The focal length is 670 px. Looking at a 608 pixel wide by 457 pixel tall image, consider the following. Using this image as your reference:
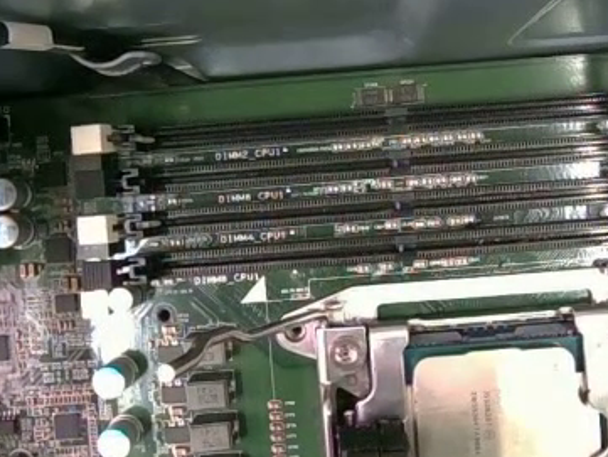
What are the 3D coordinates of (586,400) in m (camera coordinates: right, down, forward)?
(0.067, 0.041, 0.157)

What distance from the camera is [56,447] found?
0.172 meters

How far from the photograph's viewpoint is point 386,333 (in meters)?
0.159

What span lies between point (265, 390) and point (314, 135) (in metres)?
0.064

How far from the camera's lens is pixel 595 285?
0.526 feet

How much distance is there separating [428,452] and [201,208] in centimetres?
8.0

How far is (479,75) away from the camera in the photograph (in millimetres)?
159

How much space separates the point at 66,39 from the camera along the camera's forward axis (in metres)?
0.132

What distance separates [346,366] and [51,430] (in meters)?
0.076

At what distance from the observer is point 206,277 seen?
0.167 meters

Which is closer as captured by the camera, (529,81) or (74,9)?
(74,9)

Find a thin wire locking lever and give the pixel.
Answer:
(204,343)

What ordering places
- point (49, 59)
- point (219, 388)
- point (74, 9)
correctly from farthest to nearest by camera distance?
point (219, 388), point (49, 59), point (74, 9)

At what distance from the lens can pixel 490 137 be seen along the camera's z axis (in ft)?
0.525

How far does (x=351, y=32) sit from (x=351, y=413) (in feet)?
0.287

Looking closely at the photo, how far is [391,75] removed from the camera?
16.1 centimetres

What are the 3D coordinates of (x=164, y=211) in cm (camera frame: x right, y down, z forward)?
(-3.4, -0.4, 16.4)

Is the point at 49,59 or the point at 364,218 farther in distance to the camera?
the point at 364,218
